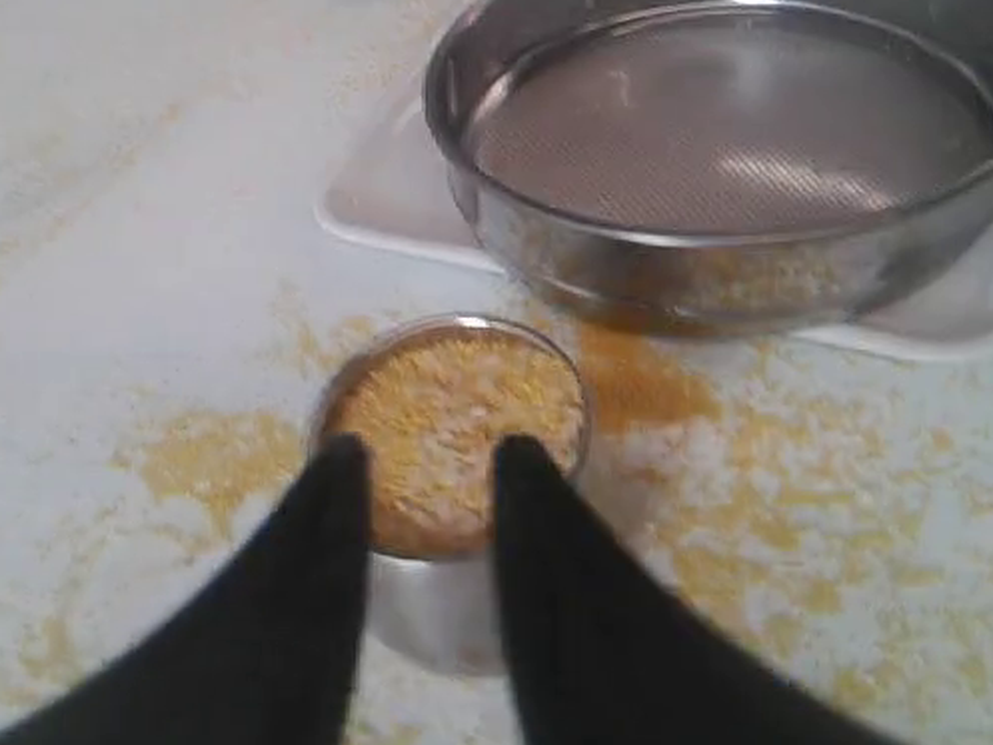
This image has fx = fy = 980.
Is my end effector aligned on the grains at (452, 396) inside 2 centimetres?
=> Nope
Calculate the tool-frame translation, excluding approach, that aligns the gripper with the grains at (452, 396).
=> You'd move 0.6 centimetres to the right and 4.3 centimetres down.
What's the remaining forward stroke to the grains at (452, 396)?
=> That'd be 10.3 centimetres.
